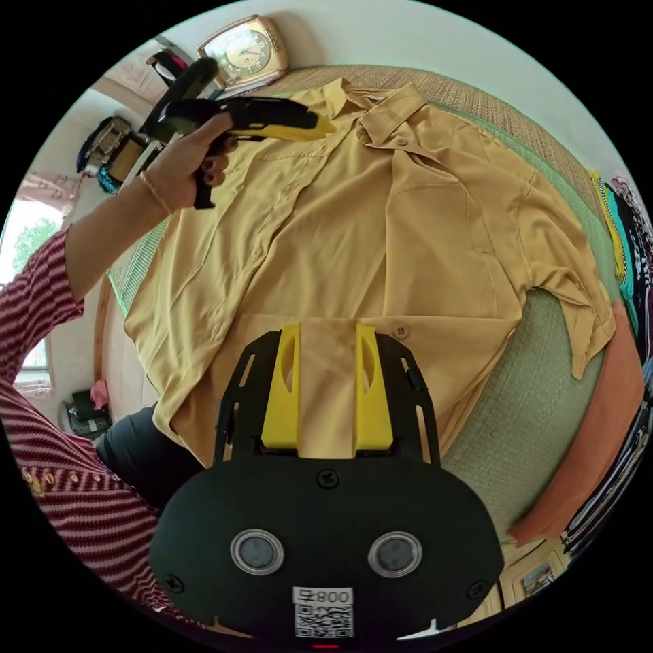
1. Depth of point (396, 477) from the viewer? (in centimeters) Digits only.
4.3
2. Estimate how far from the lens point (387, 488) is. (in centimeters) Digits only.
4.1
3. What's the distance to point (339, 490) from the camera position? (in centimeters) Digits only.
4.1
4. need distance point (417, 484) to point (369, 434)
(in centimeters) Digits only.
2.5
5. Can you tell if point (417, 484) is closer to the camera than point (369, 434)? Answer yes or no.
Yes
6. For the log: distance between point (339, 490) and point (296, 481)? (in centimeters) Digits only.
1.2
